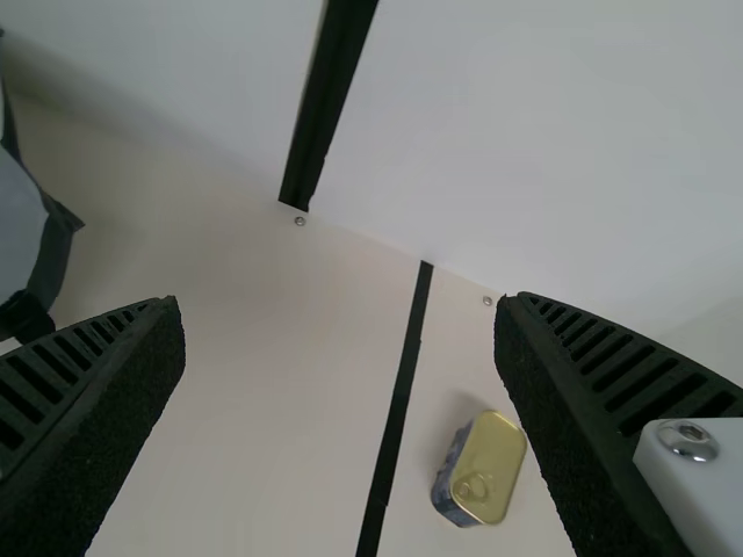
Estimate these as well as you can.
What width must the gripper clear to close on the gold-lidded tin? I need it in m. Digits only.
0.064

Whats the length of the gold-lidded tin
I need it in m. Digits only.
0.107

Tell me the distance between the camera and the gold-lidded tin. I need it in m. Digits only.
0.400

